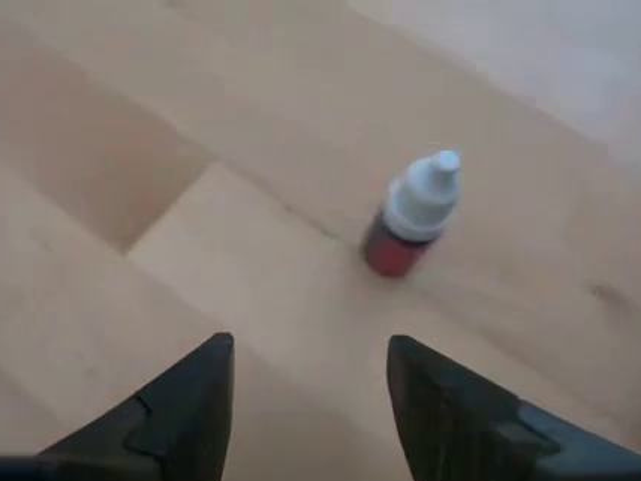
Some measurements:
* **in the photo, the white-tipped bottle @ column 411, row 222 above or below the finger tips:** above
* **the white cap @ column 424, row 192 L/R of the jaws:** right
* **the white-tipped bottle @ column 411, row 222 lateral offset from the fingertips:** right 2.6 cm
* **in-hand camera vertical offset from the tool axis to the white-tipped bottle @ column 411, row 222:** up 2.1 cm
